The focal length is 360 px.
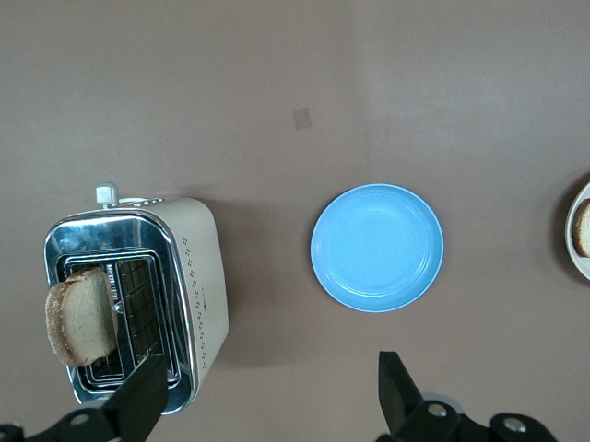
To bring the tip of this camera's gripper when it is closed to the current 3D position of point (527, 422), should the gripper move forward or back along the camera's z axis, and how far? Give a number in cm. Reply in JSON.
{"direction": "back", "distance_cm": 7.0}

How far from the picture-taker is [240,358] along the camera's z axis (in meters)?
0.60

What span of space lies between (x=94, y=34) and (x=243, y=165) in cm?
29.0

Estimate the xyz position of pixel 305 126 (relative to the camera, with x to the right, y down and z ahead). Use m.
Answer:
(0.012, -0.147, 0.534)

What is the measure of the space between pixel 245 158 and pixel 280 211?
96 millimetres

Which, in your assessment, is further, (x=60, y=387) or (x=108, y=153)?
(x=60, y=387)

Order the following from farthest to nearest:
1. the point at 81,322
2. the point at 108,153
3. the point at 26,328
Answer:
the point at 26,328, the point at 108,153, the point at 81,322

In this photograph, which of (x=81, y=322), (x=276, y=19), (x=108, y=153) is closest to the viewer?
(x=81, y=322)

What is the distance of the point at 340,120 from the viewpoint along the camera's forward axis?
0.53 meters

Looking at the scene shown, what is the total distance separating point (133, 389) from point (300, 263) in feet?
1.48

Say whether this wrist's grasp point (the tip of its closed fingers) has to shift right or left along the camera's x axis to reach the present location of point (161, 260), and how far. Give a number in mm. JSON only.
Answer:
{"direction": "left", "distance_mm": 137}

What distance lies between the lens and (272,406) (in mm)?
610

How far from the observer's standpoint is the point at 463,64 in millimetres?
514

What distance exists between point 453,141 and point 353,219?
18.8 centimetres

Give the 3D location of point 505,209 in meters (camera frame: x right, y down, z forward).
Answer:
(0.319, -0.024, 0.544)

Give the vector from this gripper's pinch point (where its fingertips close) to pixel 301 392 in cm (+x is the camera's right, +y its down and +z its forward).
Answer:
(1.7, 22.3, 44.0)

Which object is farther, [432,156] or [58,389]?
[58,389]

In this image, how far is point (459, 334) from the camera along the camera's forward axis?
57.8cm

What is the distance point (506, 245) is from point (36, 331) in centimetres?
78.4

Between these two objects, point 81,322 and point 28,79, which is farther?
point 28,79

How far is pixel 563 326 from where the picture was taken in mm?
571

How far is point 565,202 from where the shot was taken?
1.770 feet

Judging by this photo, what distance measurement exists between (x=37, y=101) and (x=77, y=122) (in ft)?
0.22

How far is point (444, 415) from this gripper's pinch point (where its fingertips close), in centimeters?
8.3

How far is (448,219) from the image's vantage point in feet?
1.80

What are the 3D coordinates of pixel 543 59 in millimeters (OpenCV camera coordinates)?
(353, -238, 509)

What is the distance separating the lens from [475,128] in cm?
52.7
